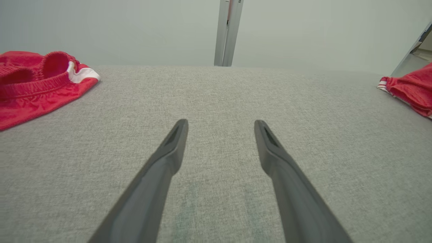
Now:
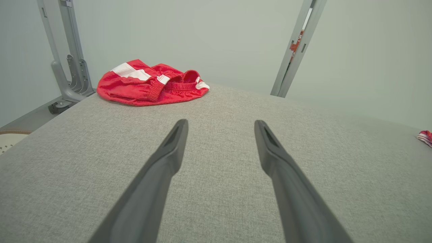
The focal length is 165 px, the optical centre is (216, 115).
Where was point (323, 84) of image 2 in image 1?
[269, 40]
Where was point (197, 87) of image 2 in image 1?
[75, 79]
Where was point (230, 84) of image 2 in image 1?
[161, 59]
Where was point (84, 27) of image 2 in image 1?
out of view
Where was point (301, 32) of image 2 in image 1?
out of view
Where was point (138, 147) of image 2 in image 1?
out of view
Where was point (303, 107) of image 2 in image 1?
[250, 76]
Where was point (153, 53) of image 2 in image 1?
[34, 35]
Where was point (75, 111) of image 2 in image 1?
out of view
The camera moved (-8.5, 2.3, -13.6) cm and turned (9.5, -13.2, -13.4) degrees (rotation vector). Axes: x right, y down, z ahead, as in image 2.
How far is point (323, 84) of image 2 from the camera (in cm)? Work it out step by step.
Match in image 1: (269, 40)
Lens distortion: small
With the camera's turn undone = (269, 40) rotated by (-9.5, 13.2, 13.4) degrees = (325, 84)
Parallax in x = 325 - 323 = 2 px, too small to triangulate
Estimated depth: about 74.2 cm
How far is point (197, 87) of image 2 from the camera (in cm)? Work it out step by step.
Match in image 1: (75, 79)
Lens distortion: too large to triangulate
Estimated depth: about 41.6 cm
